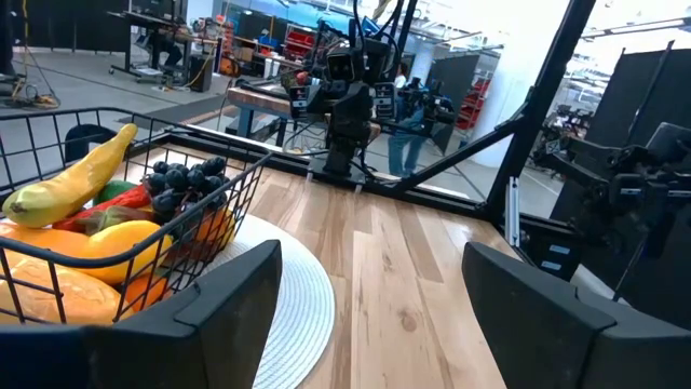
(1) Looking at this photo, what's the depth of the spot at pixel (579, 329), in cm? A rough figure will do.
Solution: 6 centimeters
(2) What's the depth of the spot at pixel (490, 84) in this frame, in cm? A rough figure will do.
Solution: 440 centimeters
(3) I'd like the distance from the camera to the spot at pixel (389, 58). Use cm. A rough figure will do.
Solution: 63 centimeters
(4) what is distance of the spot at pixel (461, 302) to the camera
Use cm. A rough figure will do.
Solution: 45 centimeters
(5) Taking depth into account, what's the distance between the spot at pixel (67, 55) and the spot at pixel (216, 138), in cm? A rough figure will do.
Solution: 521 centimeters
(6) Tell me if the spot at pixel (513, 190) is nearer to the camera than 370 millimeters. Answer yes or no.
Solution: no
